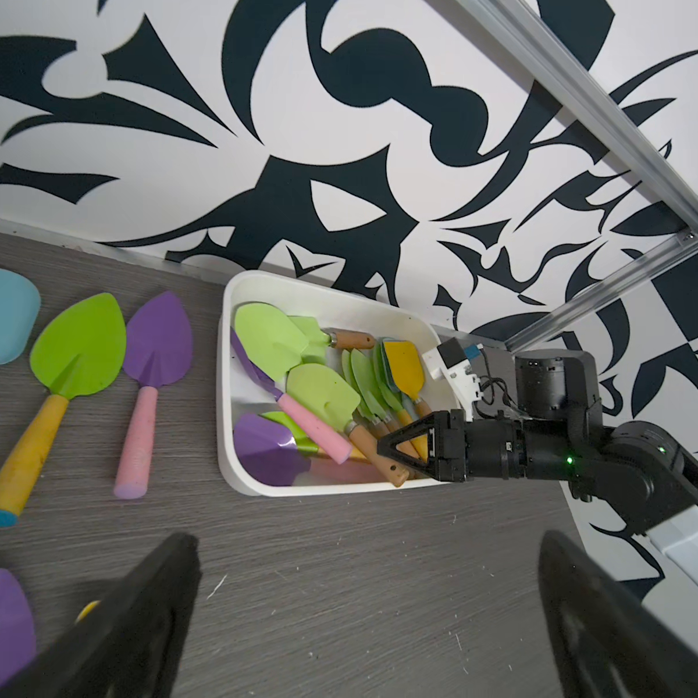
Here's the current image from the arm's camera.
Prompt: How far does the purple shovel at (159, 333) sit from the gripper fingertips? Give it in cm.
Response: 41.1

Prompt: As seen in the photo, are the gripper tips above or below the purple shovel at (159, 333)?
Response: below

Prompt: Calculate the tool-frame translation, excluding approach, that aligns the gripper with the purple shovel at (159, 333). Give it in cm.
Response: left: 22.3, down: 10.6

